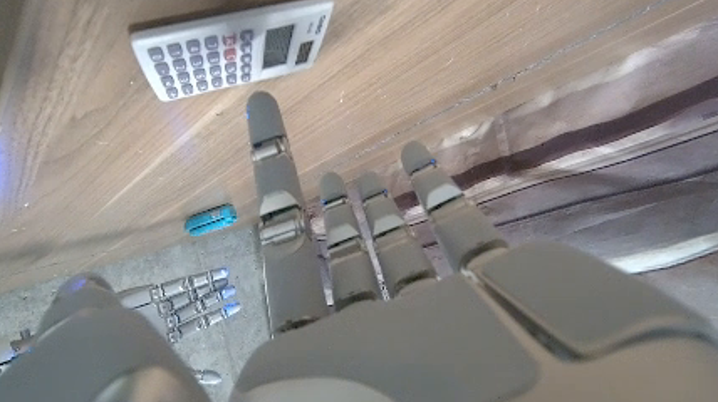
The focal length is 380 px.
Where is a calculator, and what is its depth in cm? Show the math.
Pixel: (205, 56)
Edges: (141, 68), (324, 32)
Apparent size = sqrt((324 - 141)^2 + (68 - 32)^2) = 187 px
Actual size: about 8.5 cm
Depth = focal length * actual size / apparent size = 380 * 8.5 / 187 = 17.3 cm
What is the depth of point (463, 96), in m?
0.470
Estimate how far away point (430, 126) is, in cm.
59.2
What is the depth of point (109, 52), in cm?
15.7
